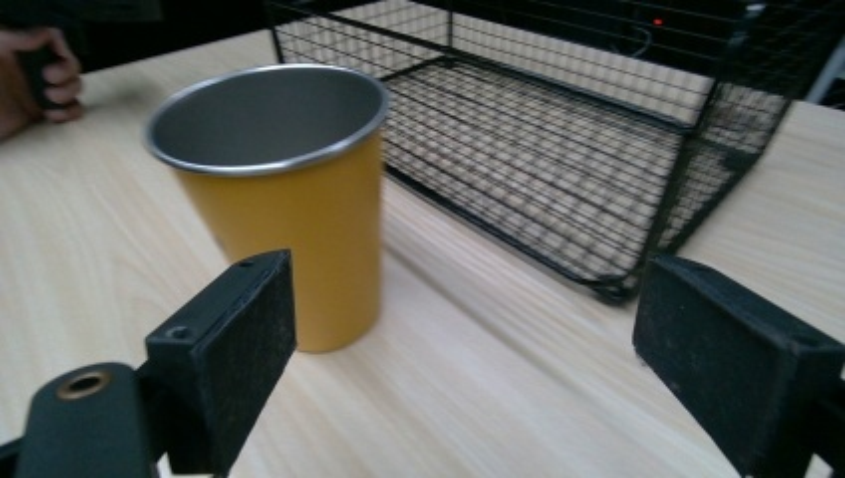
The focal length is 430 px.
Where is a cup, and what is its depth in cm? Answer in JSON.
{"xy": [283, 188], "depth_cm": 13.4}
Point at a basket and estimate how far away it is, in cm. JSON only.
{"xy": [598, 128], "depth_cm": 36.1}
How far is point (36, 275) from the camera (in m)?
0.254
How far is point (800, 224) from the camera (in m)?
0.271
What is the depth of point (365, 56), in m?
0.510
